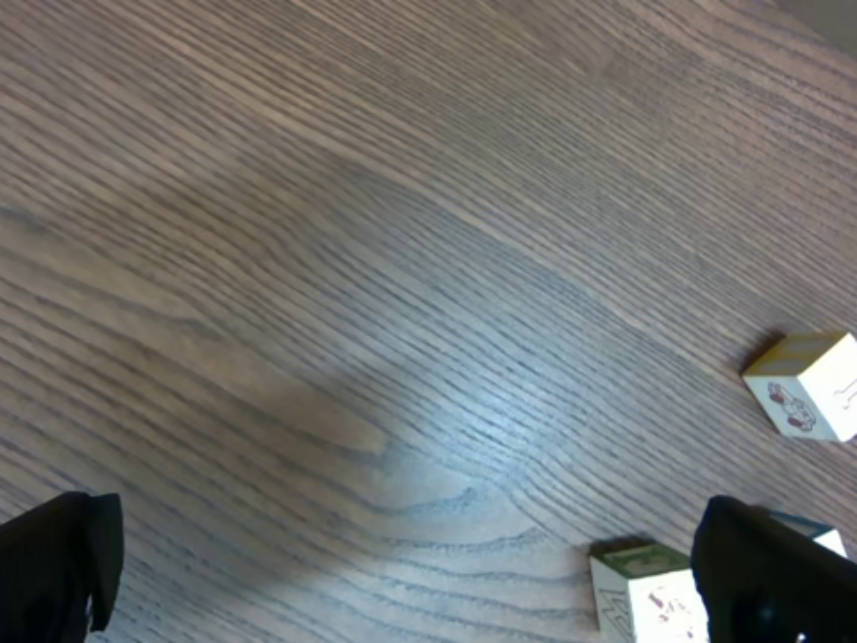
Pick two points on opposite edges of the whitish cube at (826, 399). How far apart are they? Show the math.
Actual size ≈ 4.5 cm
Endpoints: (783, 337), (853, 437)
Apparent size = √((853 − 783)² + (437 − 337)²) = 122 px
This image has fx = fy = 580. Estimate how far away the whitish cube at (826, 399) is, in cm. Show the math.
Distance from the camera = focal length × actual size / apparent size = 580 × 4.5 / 122 = 21.4 cm
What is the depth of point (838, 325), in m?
0.250
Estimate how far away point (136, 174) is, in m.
0.215
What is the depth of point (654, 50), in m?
0.250
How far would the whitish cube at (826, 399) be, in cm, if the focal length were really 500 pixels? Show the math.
Distance from the camera = focal length × actual size / apparent size = 500 × 4.5 / 122 = 18.4 cm
